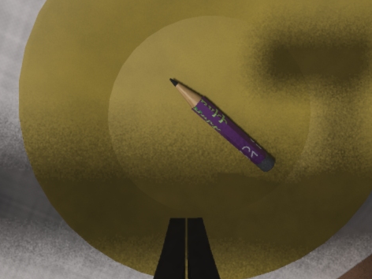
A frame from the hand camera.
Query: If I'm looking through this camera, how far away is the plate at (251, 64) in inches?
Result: About 7.9 in.
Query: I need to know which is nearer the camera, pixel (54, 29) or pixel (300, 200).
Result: Pixel (54, 29) is the nearer one.
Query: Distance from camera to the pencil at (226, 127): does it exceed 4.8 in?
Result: yes
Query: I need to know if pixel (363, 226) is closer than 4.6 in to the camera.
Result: no
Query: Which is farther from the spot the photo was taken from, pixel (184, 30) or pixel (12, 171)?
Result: Pixel (12, 171) is deeper.
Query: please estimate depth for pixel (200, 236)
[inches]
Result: Roughly 4.9 in.
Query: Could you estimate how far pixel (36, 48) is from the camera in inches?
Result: It's about 7.2 in away.
